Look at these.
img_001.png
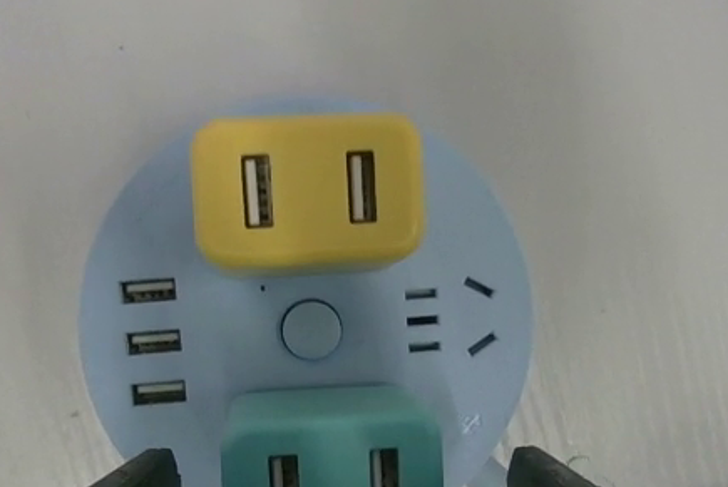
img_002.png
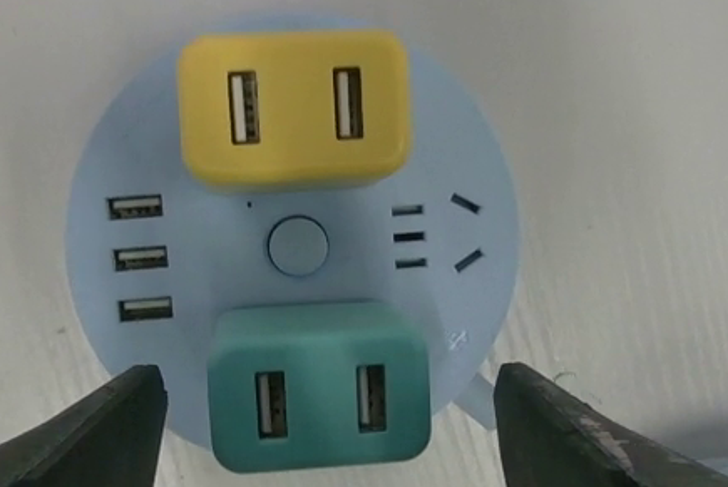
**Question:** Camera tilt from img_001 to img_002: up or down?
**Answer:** down

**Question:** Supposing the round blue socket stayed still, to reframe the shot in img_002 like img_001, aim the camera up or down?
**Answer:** up

